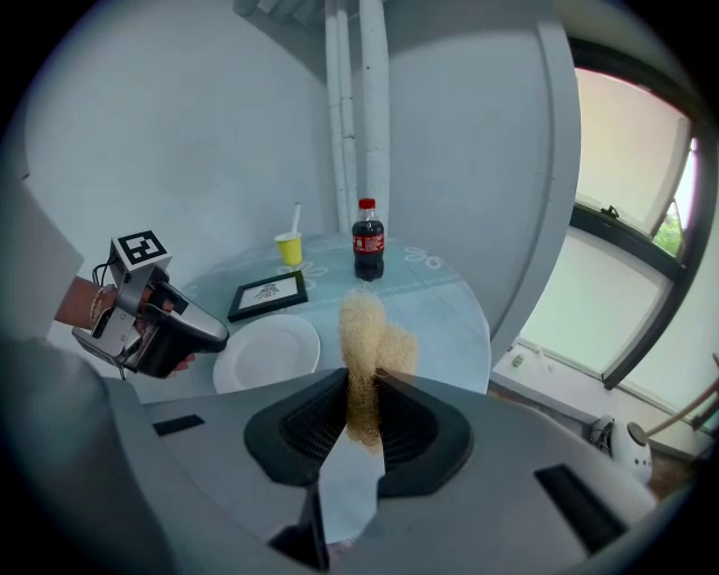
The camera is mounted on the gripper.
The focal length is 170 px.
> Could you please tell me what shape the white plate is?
The white plate is round.
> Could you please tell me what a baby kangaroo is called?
A joey
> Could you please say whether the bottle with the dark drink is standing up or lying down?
Standing upright
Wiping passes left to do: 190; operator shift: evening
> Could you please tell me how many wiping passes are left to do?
There are 190 wiping passes left to do.
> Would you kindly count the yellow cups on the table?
One yellow cup
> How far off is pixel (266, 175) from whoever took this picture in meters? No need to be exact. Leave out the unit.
0.66
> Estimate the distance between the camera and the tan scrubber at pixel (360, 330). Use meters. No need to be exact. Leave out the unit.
0.11
